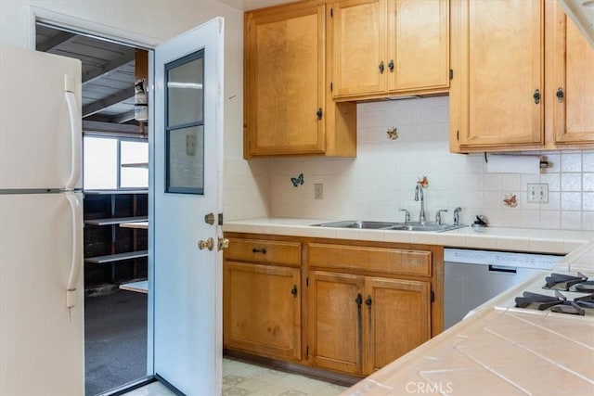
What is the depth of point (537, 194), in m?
2.883
